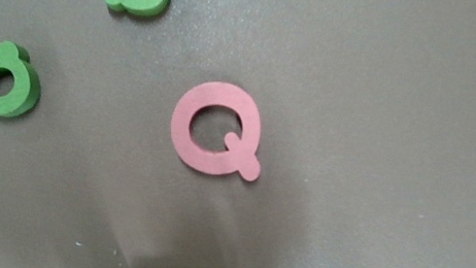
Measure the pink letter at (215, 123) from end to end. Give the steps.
Real span ≈ 3.2 cm
Edge pixels: (215, 82), (215, 174)
Span in pixels = 174 - 82 = 92 px
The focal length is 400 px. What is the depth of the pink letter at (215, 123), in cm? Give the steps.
Distance from the camera = focal length × real span / span in pixels = 400 × 3.2 / 92 = 13.9 cm
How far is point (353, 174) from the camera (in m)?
0.149
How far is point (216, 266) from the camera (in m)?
0.156
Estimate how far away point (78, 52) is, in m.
0.149
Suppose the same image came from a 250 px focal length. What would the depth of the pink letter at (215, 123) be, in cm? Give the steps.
Distance from the camera = focal length × real span / span in pixels = 250 × 3.2 / 92 = 8.7 cm
